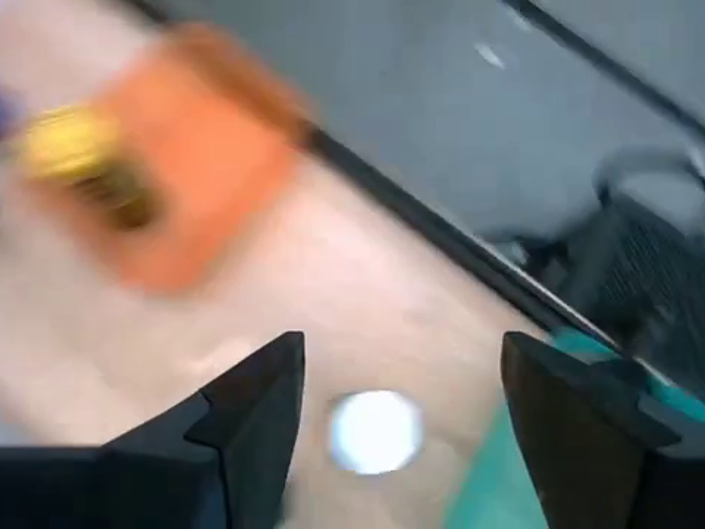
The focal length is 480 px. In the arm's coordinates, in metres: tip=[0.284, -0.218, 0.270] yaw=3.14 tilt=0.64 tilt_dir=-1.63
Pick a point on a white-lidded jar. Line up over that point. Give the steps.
White-lidded jar: at (375, 431)
Spot straight below the gripper: (357, 388)
Offset right in the image ≈ 0.006 m
Offset up in the image ≈ -0.027 m
Image right, in the arm's axes = (cos(yaw), sin(yaw)) = (cos(3.14), sin(3.14)) = (-1.000, 0.002)
Image up, in the arm's axes = (-sin(yaw), cos(yaw)) = (-0.002, -1.000)
Move = offset right · image right + offset up · image up = 0.006 · (-1.000, 0.002) + (-0.027) · (-0.002, -1.000) = (-0.006, 0.027) m
New position = tip + move = (0.284, -0.218) + (-0.006, 0.027) = (0.278, -0.191) m
Length of the move = √((-0.006)² + 0.027²) = 0.028 m
Lined up before the move (within 0.02 m)? 0.028 ≥ 0.02, so no
